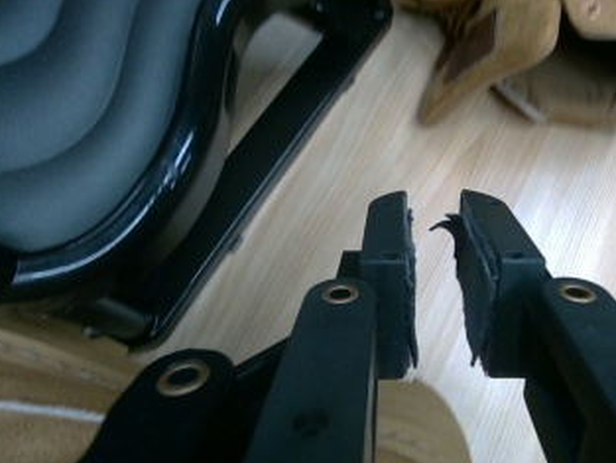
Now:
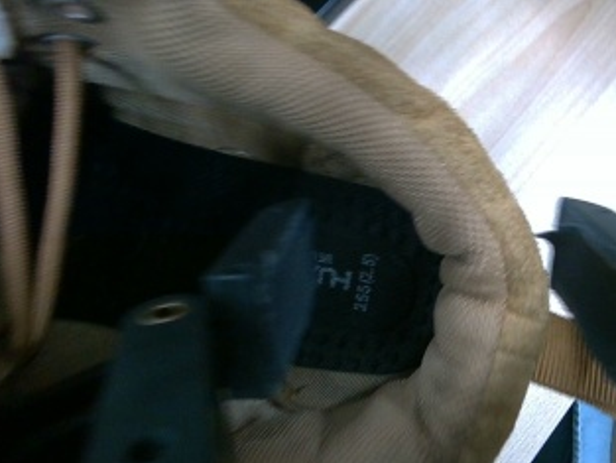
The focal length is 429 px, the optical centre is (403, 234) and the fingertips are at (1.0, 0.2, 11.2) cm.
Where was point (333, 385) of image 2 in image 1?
out of view
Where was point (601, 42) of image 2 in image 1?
[498, 173]
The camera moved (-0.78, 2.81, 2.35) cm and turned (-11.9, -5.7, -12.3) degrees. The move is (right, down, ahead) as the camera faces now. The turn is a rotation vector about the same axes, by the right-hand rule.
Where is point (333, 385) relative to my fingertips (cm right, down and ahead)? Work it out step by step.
Same point in image 1: out of view, so can't triangulate
Depth ≈ 15.8 cm
Right of the camera = (x − centre x) × depth ÷ focal length = (333 − 403) × 15.8 ÷ 429 = -2.6 cm
Down from the camera = (y − centre y) × depth ÷ focal length = (385 − 234) × 15.8 ÷ 429 = 5.6 cm
From the fingertips = (right, down, depth) − fingertips = (-2.6, 5.6, 15.8) − (1.0, 0.2, 11.2) = (-3.6, 5.4, 4.6) cm
If I closed now, would that point be between the fingertips? no
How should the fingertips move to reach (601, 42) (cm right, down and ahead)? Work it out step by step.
Same point in image 1: (498, 173)
Lens distortion: small
With the camera's turn undone = (498, 173) rotated by (11.9, 5.7, 12.3) degrees = (571, 104)
Parallax in y = 104 − 42 = 62 px
Pixels from centre = 104 − 234 = -130 px
Depth = (focal length × move down − pixels from centre × move ahead) ÷ parallax = (429 × 2.81 − (-130) × 2.35) ÷ 62 = (1205.49 − (-305.5)) ÷ 62 = 1510.99 ÷ 62 = 24.4 cm
Right of the camera ≈ 11.4 cm
Down from the camera ≈ -11.1 cm
From the fingertips = (right, down, depth) − fingertips = (11.4, -11.1, 24.4) − (1.0, 0.2, 11.2) = (10.4, -11.3, 13.2) cm
If I closed now, would that point be between the fingertips? no
